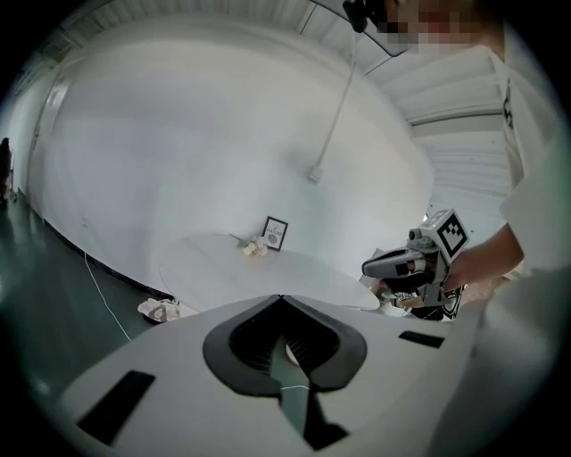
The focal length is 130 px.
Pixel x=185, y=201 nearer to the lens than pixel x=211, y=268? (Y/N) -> N
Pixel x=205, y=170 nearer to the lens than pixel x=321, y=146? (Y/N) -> Y
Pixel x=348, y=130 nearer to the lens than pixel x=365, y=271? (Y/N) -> N
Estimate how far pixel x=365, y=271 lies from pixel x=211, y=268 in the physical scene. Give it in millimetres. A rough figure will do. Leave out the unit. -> 485
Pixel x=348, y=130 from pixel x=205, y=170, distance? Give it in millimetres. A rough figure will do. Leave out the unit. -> 1097
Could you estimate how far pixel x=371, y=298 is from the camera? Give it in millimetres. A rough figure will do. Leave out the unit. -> 696
